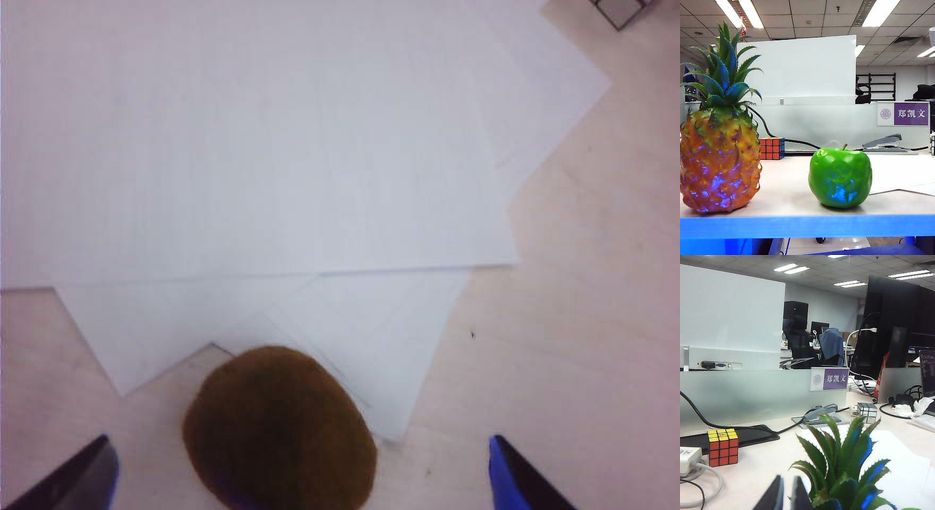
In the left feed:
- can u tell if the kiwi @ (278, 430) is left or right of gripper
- Left.
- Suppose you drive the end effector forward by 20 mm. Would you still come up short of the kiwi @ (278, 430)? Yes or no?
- Yes.
